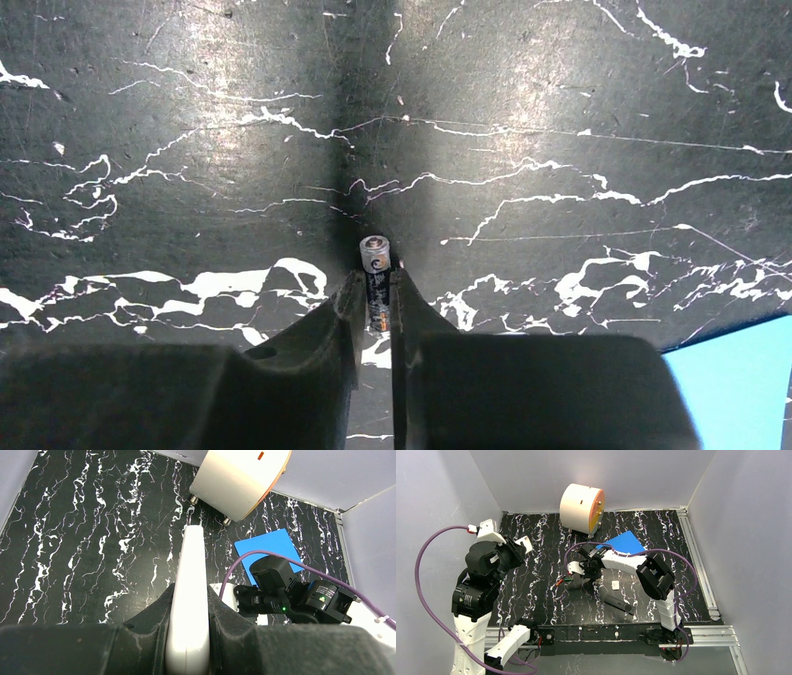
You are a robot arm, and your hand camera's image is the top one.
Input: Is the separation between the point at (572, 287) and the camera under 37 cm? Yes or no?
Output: yes
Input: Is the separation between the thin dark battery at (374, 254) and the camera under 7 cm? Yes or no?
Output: no
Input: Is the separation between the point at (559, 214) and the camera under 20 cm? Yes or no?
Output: yes
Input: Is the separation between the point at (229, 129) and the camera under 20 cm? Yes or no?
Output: yes
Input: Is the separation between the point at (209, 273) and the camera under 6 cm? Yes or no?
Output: no
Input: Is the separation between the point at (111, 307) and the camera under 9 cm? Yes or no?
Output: no
